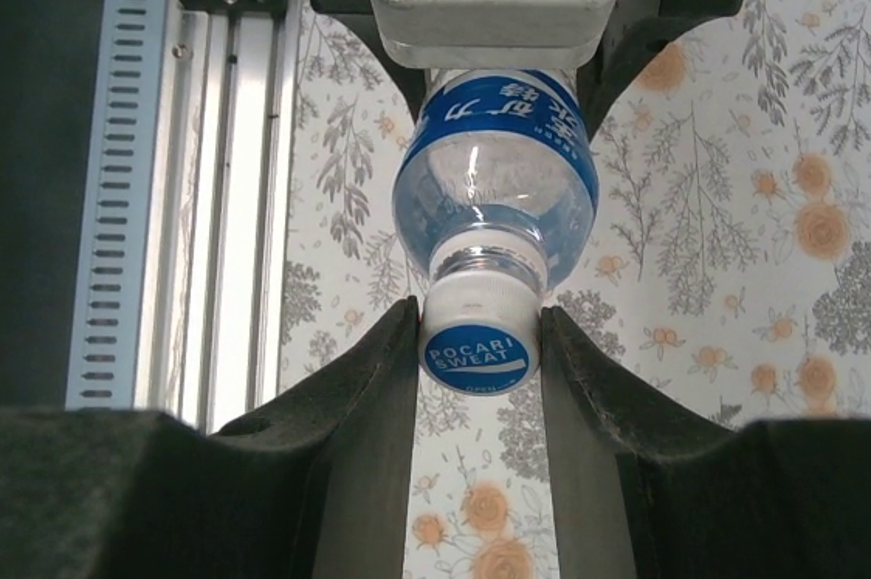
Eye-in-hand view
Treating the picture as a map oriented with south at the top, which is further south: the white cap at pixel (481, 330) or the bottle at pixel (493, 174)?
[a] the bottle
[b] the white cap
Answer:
a
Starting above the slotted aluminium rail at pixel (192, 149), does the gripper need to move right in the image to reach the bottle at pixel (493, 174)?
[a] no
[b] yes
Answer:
b
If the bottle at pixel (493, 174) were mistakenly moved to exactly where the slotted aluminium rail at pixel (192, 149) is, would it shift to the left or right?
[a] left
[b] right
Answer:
a
